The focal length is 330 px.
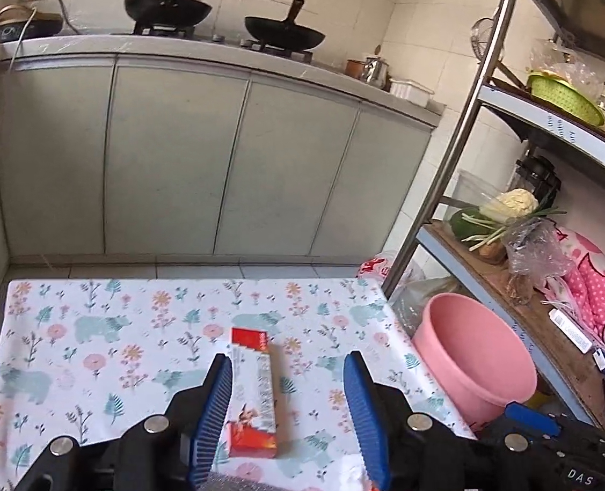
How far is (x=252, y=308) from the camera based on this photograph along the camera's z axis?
0.40 m

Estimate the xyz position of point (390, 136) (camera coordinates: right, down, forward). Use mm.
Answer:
(332, -420, 1183)

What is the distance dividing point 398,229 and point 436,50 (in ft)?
2.80

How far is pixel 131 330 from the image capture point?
31.2 cm

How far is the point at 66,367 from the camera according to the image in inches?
9.63

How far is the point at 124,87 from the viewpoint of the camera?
74.7cm

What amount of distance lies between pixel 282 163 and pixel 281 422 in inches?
36.38

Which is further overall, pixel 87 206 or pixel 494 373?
pixel 87 206

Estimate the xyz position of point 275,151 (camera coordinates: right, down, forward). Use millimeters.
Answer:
(-86, -310, 1056)

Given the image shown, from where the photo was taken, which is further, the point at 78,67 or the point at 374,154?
the point at 374,154

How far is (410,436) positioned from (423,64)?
1577mm

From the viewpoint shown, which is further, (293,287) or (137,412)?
(293,287)

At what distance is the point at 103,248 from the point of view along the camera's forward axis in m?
0.98

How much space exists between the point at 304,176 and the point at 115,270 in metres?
0.75

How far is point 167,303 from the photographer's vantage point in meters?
0.36

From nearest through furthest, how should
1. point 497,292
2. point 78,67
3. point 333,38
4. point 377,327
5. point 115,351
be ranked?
point 115,351, point 377,327, point 497,292, point 78,67, point 333,38

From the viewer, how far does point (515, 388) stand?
0.41 metres

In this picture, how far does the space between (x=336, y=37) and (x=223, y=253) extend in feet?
3.90

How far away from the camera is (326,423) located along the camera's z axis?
0.29 meters

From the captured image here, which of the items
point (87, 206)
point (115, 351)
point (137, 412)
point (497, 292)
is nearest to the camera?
point (137, 412)

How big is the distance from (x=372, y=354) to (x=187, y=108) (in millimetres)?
826

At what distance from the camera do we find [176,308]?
36.2 cm

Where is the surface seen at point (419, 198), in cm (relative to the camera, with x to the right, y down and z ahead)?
(48.9, -20.5, 132.2)
